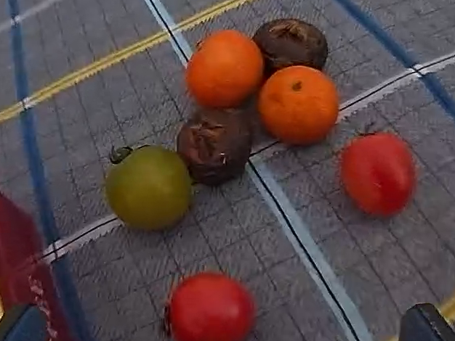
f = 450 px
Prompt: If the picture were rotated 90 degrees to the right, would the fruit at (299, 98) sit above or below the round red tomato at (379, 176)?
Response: above

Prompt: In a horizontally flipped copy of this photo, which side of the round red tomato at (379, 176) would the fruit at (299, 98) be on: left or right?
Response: right

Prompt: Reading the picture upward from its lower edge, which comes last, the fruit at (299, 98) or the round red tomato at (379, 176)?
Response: the fruit

